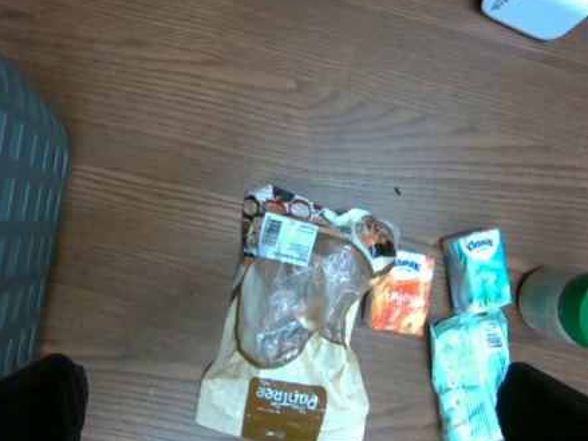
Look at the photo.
The camera is separated from the surface at (556,42) by 45 cm.
The z-distance from the camera to the surface at (375,351) is 42 cm.
Of the surface at (409,174) and the surface at (16,113), the camera is closer to the surface at (16,113).
The camera depth at the surface at (513,327) is 44 cm.
The camera depth at the surface at (252,197) is 40 cm.
Measured from the camera, the surface at (430,140) is 43 cm away.
